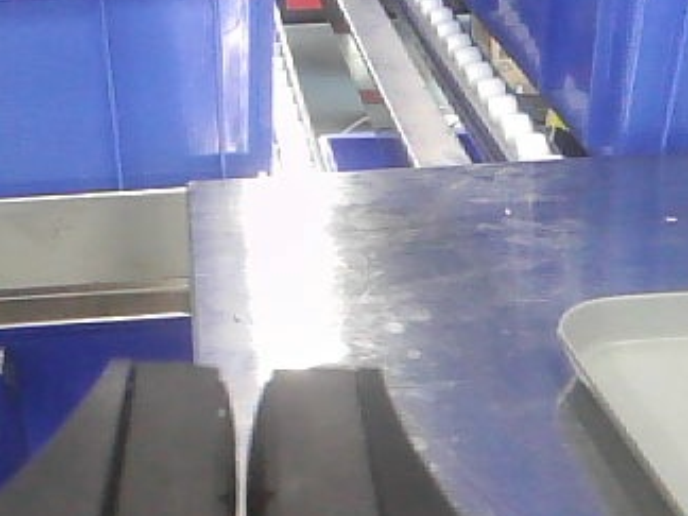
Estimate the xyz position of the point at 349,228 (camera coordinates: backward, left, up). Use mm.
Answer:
(-565, -3, 16)

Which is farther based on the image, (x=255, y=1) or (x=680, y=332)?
(x=255, y=1)

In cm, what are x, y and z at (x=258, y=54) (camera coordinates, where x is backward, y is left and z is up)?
(-63.1, 5.1, 12.3)

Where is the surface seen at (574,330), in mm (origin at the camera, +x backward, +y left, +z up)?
(-436, -90, -28)

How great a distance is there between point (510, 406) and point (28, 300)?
1.235 ft

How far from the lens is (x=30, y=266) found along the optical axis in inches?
25.96

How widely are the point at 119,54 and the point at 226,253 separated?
0.15 meters

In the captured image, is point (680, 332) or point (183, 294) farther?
point (183, 294)

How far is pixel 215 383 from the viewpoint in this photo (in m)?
0.12

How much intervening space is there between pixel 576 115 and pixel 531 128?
57mm

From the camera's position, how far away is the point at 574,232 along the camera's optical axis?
56.2cm

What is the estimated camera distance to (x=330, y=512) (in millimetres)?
92

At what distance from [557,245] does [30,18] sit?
314 millimetres

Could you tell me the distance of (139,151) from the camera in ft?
2.10

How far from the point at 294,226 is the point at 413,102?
0.748 ft

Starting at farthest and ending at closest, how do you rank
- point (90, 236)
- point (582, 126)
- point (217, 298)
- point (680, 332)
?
point (582, 126)
point (90, 236)
point (217, 298)
point (680, 332)

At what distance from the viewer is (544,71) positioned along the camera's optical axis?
31.17 inches

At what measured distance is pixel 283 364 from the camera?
440 millimetres

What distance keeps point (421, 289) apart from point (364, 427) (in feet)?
1.30

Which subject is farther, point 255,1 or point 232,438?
point 255,1

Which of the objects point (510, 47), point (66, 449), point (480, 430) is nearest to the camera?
point (66, 449)

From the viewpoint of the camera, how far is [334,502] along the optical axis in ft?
0.31

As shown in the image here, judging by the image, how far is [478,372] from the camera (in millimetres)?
437
